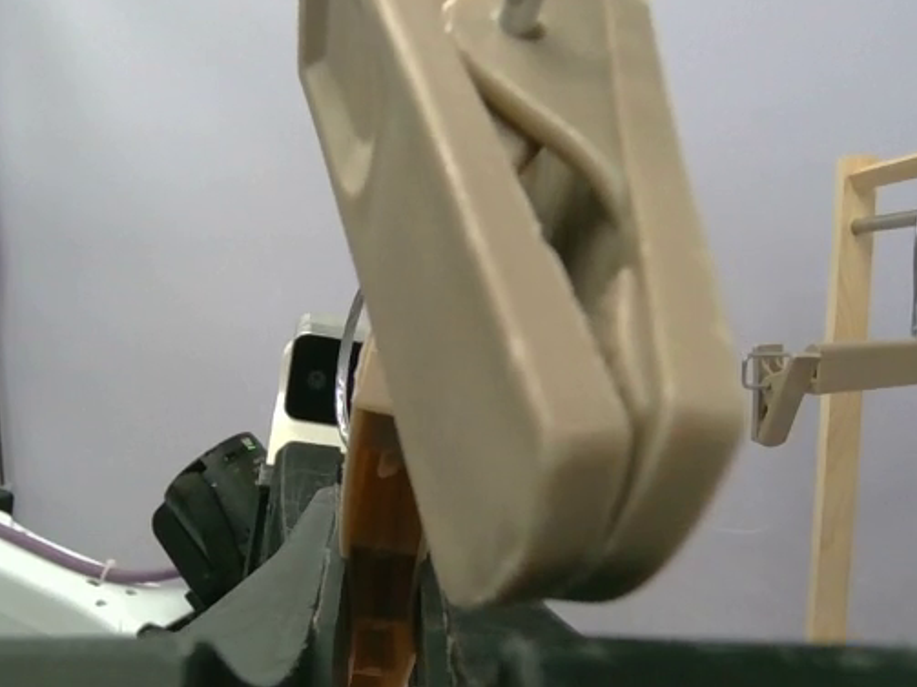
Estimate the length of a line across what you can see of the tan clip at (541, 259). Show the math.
Real span ~ 3.0 cm
Edge pixels: (367, 301), (698, 222)
Span in pixels = sqrt((698 - 367)**2 + (301 - 222)**2) = 340 px
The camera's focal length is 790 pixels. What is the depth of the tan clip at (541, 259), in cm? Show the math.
Depth = focal length * real span / span in pixels = 790 * 3.0 / 340 = 7.0 cm
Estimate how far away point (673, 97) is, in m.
0.671
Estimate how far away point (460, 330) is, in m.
0.061
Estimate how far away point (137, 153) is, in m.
0.713
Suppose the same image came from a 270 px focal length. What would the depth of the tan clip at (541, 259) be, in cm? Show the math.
Depth = focal length * real span / span in pixels = 270 * 3.0 / 340 = 2.4 cm
